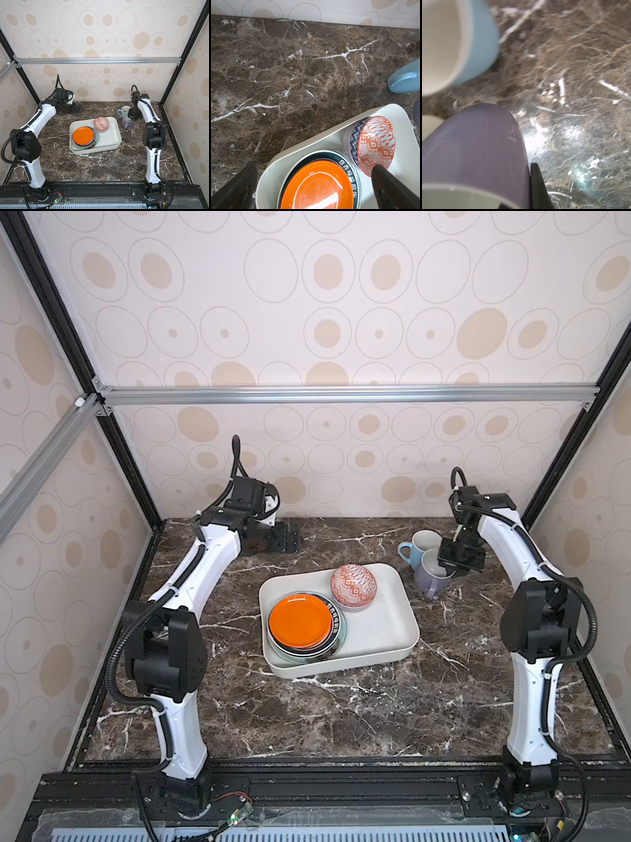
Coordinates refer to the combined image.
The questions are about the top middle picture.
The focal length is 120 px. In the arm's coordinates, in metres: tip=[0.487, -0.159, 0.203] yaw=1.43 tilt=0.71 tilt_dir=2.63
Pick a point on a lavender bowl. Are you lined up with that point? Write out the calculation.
Lavender bowl: pixel (347, 135)
Spot straight below the gripper: (292, 148)
Gap right in the picture: about 0.119 m
Gap up in the picture: about 0.019 m
Picture right, in the arm's axes = (cos(yaw), sin(yaw)) = (cos(1.43), sin(1.43)) = (0.140, 0.990)
Picture up, in the arm's axes = (-sin(yaw), cos(yaw)) = (-0.990, 0.140)
Move = gap right * picture right + gap up * picture up = 0.119 * (0.140, 0.990) + 0.019 * (-0.990, 0.140) = (-0.002, 0.120) m
Target = tip + move = (0.487, -0.159) + (-0.002, 0.120) = (0.485, -0.039) m
Length of the move = sqrt((-0.002)^2 + 0.120^2) = 0.120 m
Lined up (within 0.02 m)? 0.120 >= 0.02, so no
